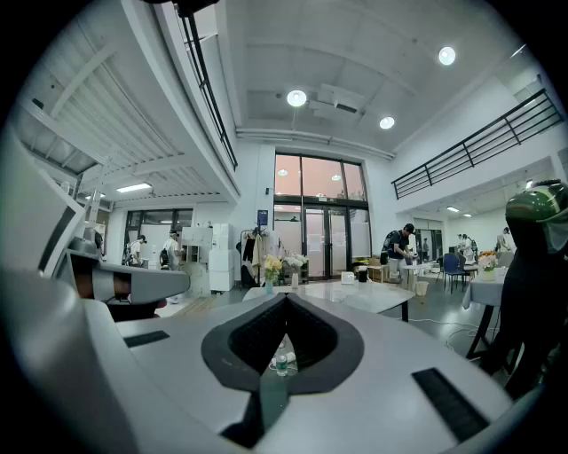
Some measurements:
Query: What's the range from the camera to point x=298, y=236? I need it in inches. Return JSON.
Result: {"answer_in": 164}
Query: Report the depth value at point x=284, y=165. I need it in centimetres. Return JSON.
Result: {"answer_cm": 452}
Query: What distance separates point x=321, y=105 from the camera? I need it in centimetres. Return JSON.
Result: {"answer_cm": 310}
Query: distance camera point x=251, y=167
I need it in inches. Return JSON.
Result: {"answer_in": 159}
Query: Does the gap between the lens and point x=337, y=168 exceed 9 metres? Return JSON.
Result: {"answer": false}
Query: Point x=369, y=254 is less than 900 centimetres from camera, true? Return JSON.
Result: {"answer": true}
